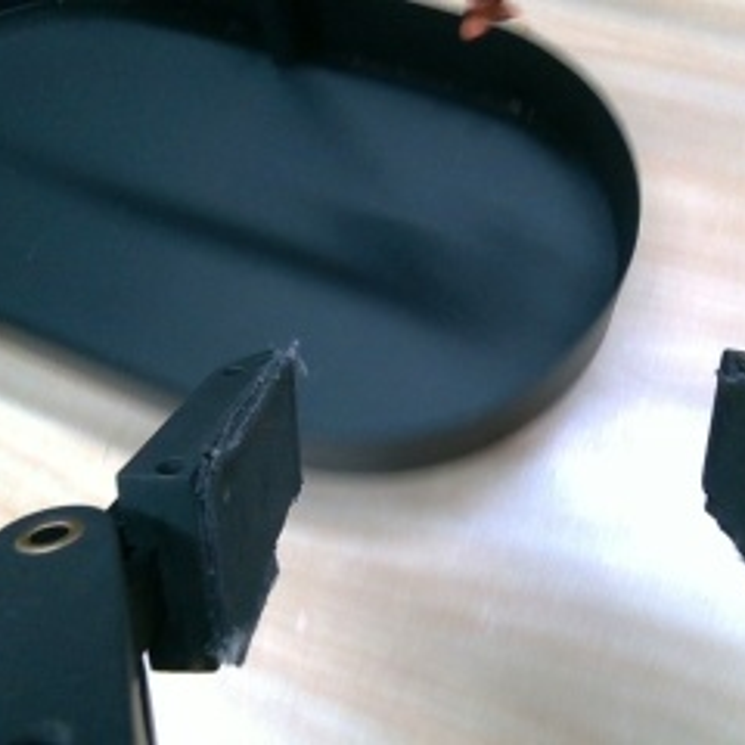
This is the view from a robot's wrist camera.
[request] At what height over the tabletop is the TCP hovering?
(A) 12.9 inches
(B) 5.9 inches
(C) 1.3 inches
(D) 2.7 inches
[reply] (D)
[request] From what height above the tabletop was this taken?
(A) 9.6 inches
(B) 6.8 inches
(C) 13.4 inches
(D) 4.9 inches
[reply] (B)
